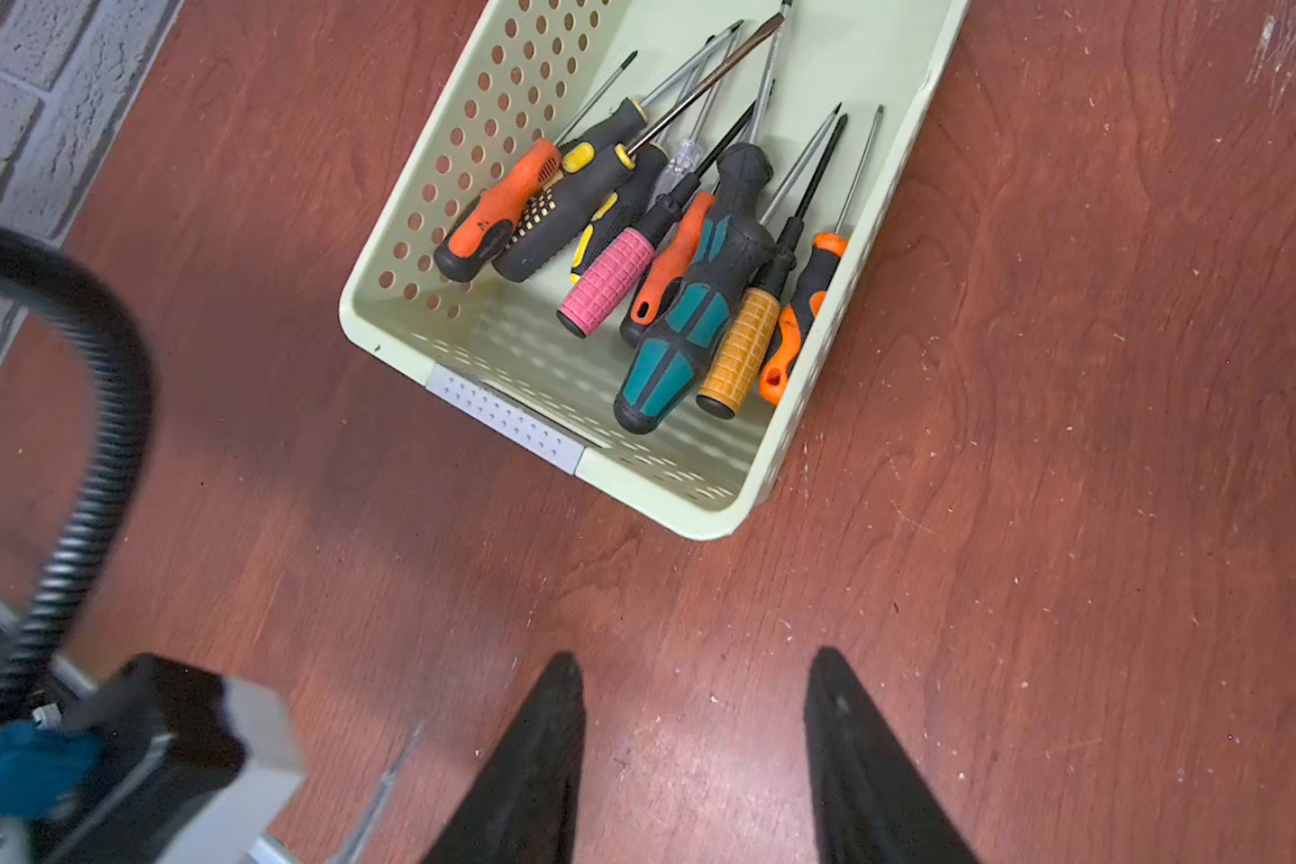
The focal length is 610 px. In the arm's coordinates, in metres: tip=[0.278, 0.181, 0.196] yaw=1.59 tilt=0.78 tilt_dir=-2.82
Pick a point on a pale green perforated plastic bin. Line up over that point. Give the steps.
Pale green perforated plastic bin: pixel (537, 44)
Going straight down, the gripper lands at: (825, 587)
Gap right in the image ≈ -0.142 m
Gap up in the image ≈ 0.262 m
Image right, in the arm's axes = (cos(yaw), sin(yaw)) = (cos(1.59), sin(1.59)) = (-0.019, 1.000)
Image up, in the arm's axes = (-sin(yaw), cos(yaw)) = (-1.000, -0.019)
Move = gap right × image right + gap up × image up = -0.142 × (-0.019, 1.000) + 0.262 × (-1.000, -0.019) = (-0.259, -0.147) m
Goal = tip + move = (0.278, 0.181) + (-0.259, -0.147) = (0.019, 0.034) m
Distance to move = √((-0.259)² + (-0.147)²) = 0.298 m
Lined up already (within 0.02 m)? 0.298 ≥ 0.02, so no
